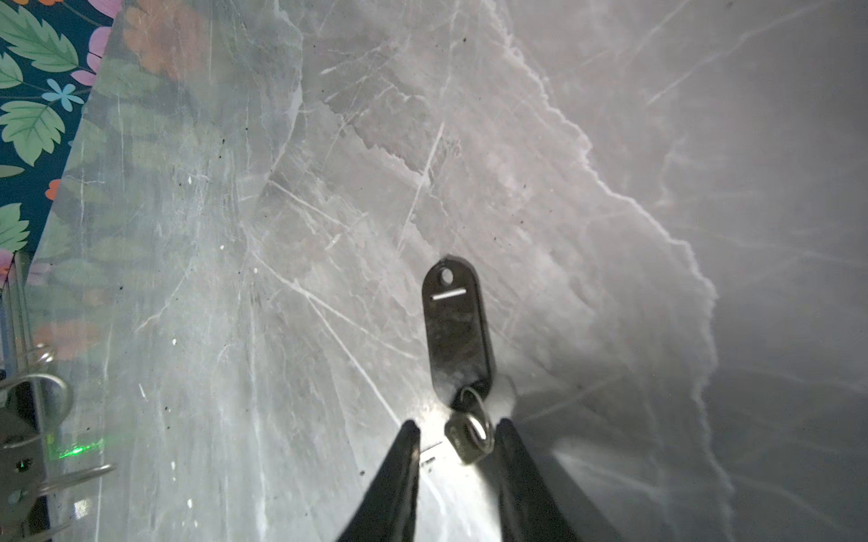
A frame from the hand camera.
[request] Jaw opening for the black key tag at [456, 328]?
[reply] Something like 0.02 meters.
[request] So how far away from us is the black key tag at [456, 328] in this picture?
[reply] 0.11 meters or so.
